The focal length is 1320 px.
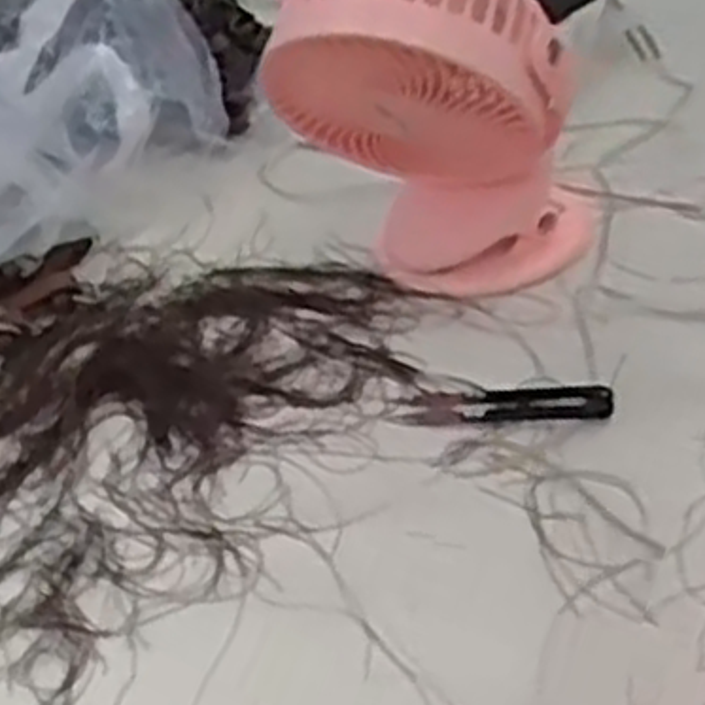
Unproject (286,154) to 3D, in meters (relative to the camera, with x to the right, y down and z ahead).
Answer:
(-0.039, -0.117, 0.769)

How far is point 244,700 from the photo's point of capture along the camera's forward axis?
0.525 metres

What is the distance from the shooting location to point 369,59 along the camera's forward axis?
0.581 m

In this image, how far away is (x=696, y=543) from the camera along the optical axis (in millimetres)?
557

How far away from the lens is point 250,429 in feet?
2.079

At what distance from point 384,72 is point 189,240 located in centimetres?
19.8

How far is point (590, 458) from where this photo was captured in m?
0.595

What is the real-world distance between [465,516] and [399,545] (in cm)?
3.2

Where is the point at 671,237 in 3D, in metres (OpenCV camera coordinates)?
(0.164, -0.060, 0.701)

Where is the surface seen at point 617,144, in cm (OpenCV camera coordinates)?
(15.0, -12.0, 77.0)

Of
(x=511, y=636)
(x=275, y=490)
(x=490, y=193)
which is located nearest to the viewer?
(x=511, y=636)

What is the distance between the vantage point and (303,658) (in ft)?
1.757

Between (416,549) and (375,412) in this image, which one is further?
(375,412)

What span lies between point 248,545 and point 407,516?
0.070 meters

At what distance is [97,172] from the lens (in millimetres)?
730

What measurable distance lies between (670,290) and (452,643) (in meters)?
0.231

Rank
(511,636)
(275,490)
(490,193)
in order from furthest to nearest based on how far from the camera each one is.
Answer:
1. (490,193)
2. (275,490)
3. (511,636)

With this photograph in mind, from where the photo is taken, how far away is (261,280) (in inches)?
27.53

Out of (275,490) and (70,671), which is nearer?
(70,671)

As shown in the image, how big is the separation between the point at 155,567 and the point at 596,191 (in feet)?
1.092

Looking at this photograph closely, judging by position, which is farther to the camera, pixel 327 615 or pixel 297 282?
pixel 297 282

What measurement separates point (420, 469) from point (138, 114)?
0.257 meters

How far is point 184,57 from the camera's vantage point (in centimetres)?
75.1
